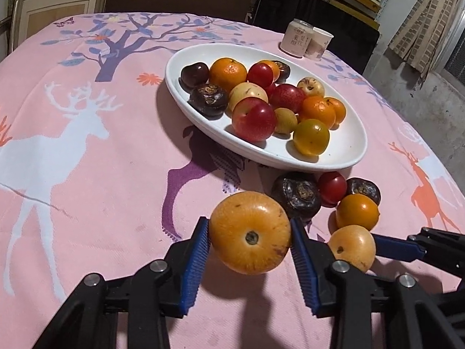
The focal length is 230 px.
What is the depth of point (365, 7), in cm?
124.0
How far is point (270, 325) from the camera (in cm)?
11.8
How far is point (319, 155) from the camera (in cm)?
23.9
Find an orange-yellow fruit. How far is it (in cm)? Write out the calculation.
Position in the image: (249, 226)
Edge pixels: (208, 233), (290, 233)
Apparent span = 290 − 208 = 82 px
Actual span ≈ 4.1 cm
Distance = focal length × actual span / apparent span = 230 × 4.1 / 82 = 11.5 cm
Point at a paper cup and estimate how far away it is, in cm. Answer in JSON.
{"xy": [321, 38], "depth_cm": 49.6}
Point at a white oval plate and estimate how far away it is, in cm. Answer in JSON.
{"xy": [348, 142], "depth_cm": 26.8}
